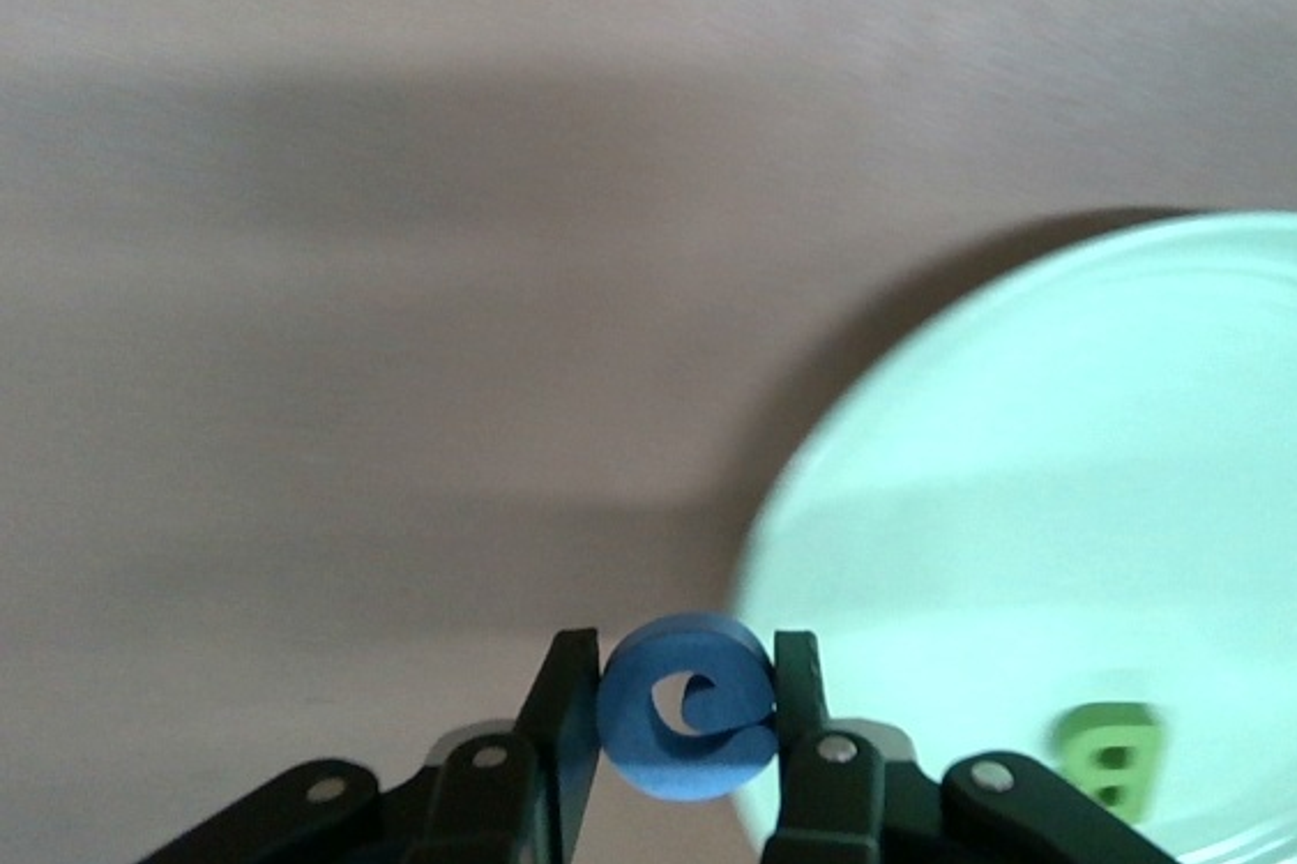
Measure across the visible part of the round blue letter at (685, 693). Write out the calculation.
Real span ≈ 3.1 cm
Edge pixels: (681, 616), (691, 800)
Span in the image = √((691 − 681)² + (800 − 616)²) = 184 px
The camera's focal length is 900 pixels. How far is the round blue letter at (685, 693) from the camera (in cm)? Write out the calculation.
Distance from the camera = focal length × real span ÷ span in the image = 900 × 3.1 ÷ 184 = 15.2 cm
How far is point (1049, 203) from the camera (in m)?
0.18
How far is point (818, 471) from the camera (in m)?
0.18
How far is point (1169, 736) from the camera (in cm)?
22.2
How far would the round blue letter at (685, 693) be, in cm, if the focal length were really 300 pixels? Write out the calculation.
Distance from the camera = focal length × real span ÷ span in the image = 300 × 3.1 ÷ 184 = 5.1 cm
